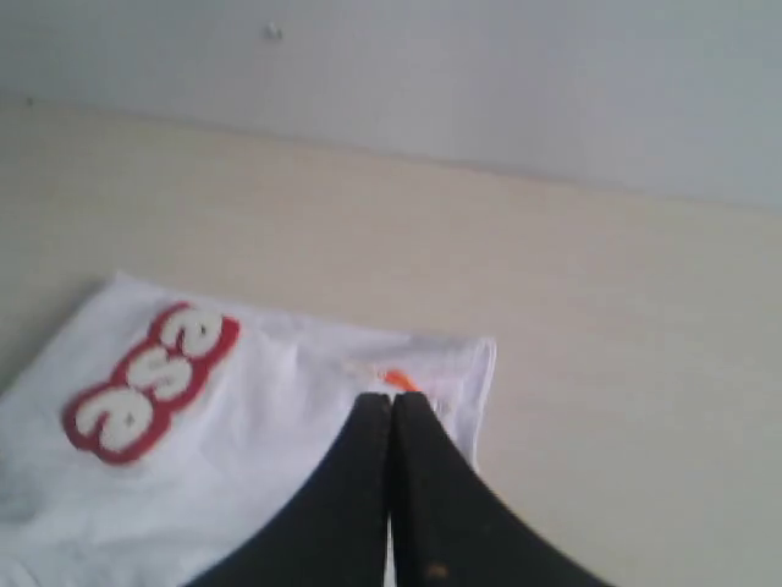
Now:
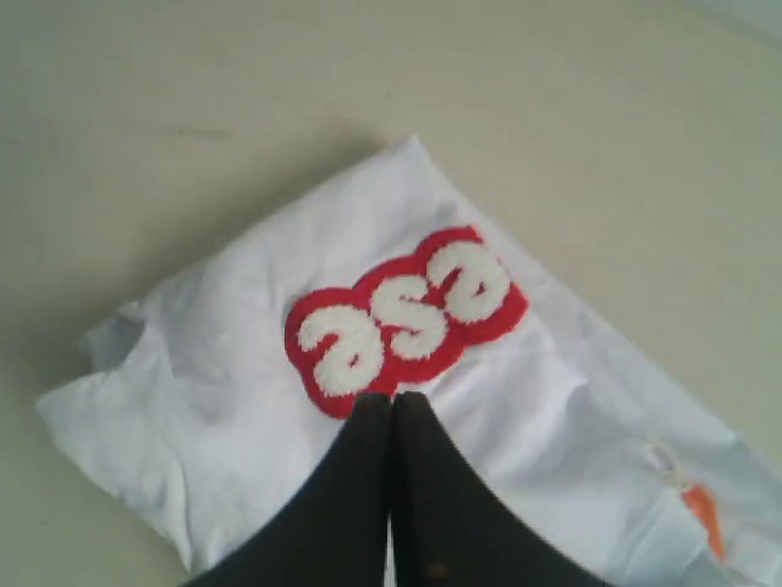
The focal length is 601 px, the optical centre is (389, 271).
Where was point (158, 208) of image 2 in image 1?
out of view
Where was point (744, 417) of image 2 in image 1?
hidden
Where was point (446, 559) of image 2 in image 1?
on the gripper
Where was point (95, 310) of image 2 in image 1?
out of view
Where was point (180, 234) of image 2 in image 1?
out of view
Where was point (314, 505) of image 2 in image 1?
on the gripper
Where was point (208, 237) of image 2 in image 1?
out of view
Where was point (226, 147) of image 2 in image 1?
out of view
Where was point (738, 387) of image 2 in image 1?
hidden
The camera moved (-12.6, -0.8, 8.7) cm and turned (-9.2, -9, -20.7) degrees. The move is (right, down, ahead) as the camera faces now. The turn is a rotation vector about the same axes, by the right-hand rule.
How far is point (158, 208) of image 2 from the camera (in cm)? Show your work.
Match in image 1: out of view, so can't triangulate
Depth by eye ≈ 40.5 cm
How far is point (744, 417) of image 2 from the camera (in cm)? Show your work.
Match in image 1: hidden, so can't triangulate
Depth by eye ≈ 29.8 cm
